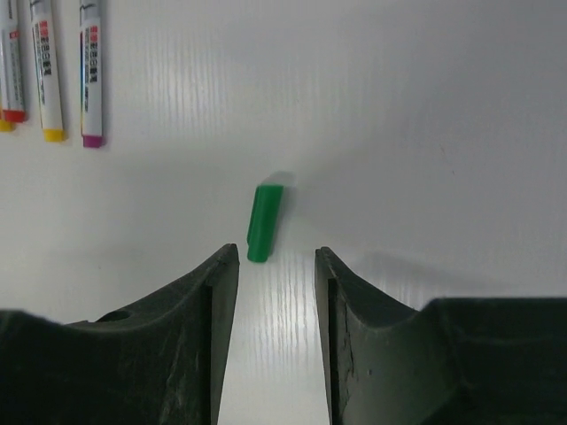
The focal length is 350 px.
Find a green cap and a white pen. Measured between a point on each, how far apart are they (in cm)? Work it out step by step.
Green cap: pixel (268, 195), depth ≈ 17.0 cm
White pen: pixel (42, 19), depth ≈ 19.6 cm
Offset in the image plane ≈ 16.5 cm
Depth offset = 19.6 − 17.0 = 2.6 cm
Total distance = √(offset in the image plane² + depth offset²) = √(16.5² + 2.6²) = 16.7 cm
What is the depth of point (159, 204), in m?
0.199
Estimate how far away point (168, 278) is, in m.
0.205
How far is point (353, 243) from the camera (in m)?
0.170
